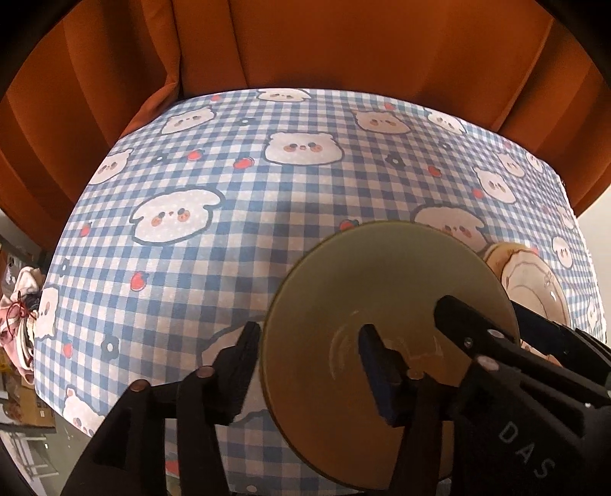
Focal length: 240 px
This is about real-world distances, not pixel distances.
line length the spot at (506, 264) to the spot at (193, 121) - 47.3 centimetres.
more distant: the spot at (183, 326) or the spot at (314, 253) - The spot at (183, 326).
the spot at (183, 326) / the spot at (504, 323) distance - 22.9 centimetres.
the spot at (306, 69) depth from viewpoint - 32.4 centimetres.
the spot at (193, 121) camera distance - 30.7 centimetres.
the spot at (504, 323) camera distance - 8.9 centimetres.
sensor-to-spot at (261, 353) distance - 8.3 centimetres.
